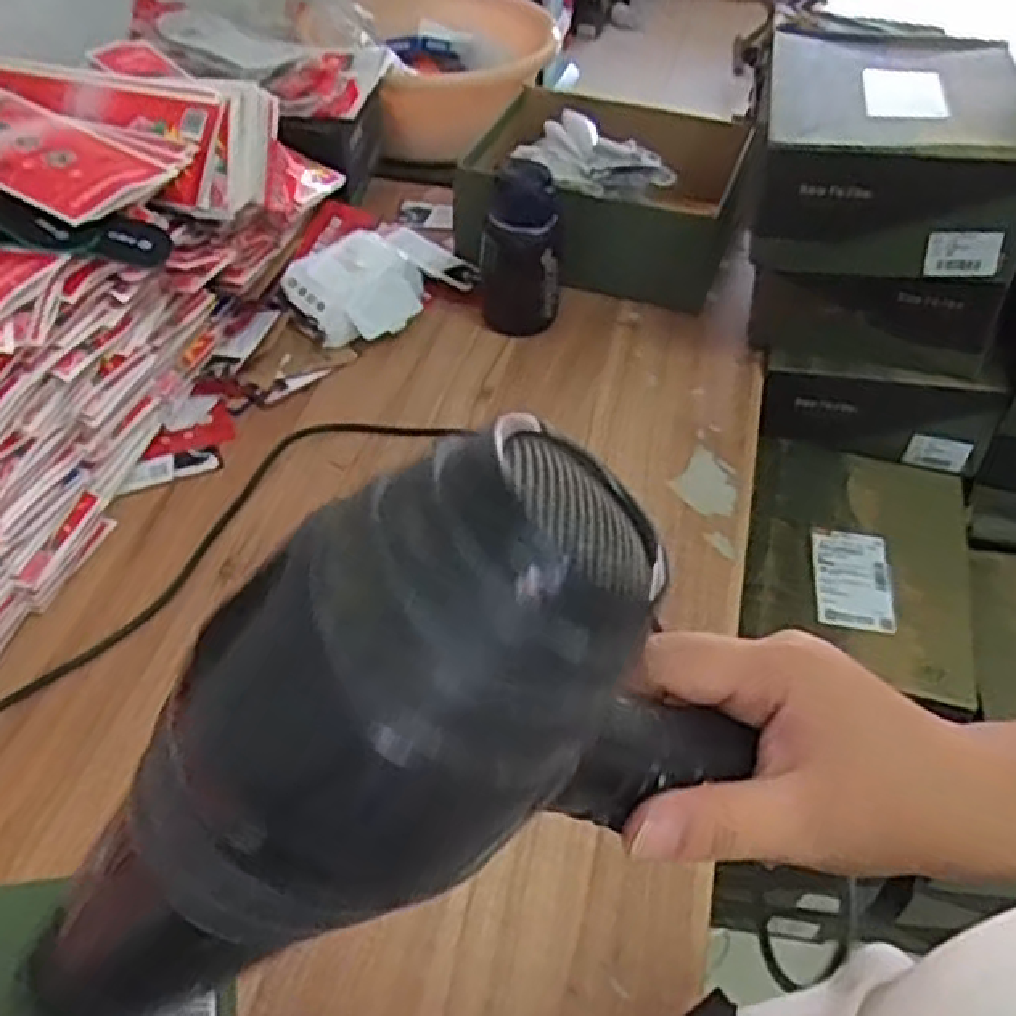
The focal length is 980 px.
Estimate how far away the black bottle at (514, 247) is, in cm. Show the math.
Edges: (519, 159), (518, 336)
True size ~ 20.0 cm
Apparent size = sqrt((519 - 518)**2 + (336 - 159)**2) = 177 px
Depth = focal length * true size / apparent size = 980 * 20.0 / 177 = 110.7 cm
